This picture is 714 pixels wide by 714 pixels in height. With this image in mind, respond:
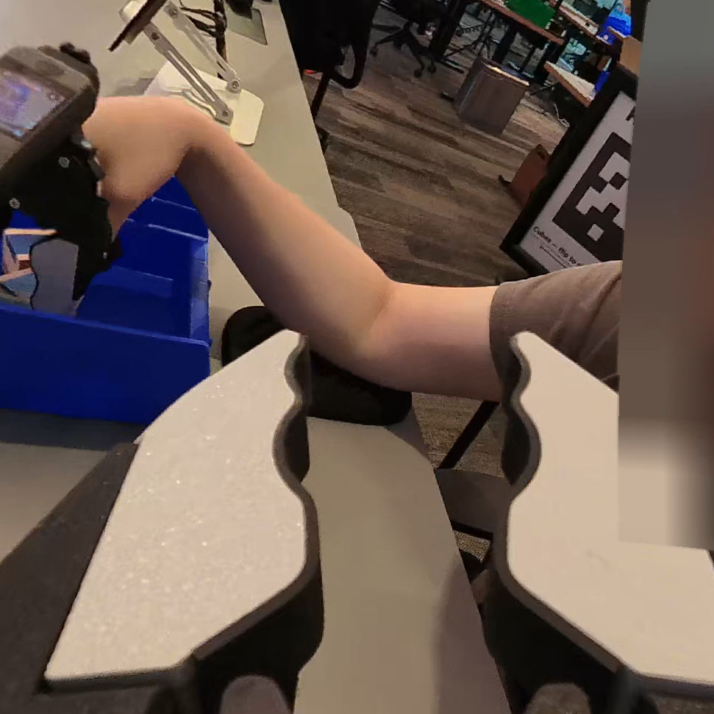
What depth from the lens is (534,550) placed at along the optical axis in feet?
0.241

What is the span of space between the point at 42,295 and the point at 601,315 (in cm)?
39.1

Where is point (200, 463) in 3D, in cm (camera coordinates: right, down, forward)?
(-2.3, 1.6, 9.1)

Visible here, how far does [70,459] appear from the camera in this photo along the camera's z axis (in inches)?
16.33

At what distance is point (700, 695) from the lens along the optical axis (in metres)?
0.057

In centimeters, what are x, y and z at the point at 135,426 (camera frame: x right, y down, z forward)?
(-16.0, 5.3, 45.3)

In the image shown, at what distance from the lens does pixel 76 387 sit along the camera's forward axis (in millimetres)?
416

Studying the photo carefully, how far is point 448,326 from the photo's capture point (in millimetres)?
508

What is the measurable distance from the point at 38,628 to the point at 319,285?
1.476 ft

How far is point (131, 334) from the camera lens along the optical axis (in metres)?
0.386

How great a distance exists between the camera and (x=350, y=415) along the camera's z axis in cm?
54.3

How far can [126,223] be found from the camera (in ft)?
1.816

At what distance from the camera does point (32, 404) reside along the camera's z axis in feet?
1.388

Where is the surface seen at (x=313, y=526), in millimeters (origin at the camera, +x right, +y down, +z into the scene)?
(-5, 23, 80)
